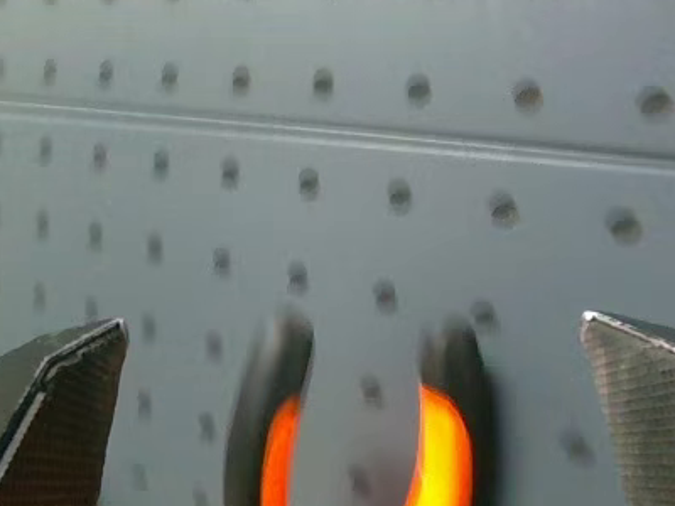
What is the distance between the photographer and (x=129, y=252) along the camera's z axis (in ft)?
0.685

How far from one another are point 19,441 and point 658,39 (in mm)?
143

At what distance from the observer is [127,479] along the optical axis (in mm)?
212

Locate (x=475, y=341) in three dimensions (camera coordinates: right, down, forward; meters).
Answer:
(0.033, 0.021, 0.159)

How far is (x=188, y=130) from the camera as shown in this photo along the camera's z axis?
197 millimetres

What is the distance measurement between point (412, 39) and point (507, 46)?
0.023 metres

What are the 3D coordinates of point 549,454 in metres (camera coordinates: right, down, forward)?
(0.049, 0.047, 0.153)

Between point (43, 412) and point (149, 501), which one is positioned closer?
point (43, 412)

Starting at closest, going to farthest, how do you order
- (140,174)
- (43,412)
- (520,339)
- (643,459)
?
(43,412) → (643,459) → (520,339) → (140,174)

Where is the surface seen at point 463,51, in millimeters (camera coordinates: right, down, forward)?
(29, -47, 161)

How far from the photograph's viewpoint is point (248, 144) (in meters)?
0.188

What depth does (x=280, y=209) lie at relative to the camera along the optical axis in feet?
0.603

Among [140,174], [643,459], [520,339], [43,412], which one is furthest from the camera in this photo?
[140,174]

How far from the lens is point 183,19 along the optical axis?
0.195 meters

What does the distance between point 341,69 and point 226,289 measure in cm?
7.0

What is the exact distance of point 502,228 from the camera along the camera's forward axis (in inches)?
6.24

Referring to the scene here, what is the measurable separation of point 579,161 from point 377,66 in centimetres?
5.4

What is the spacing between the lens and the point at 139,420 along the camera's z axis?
0.210 meters

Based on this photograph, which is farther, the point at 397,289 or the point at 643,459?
the point at 397,289

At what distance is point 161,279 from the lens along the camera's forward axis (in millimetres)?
204

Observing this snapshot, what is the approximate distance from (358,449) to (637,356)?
0.098 m

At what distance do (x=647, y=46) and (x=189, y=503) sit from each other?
6.86 inches

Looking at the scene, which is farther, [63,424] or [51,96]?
[51,96]
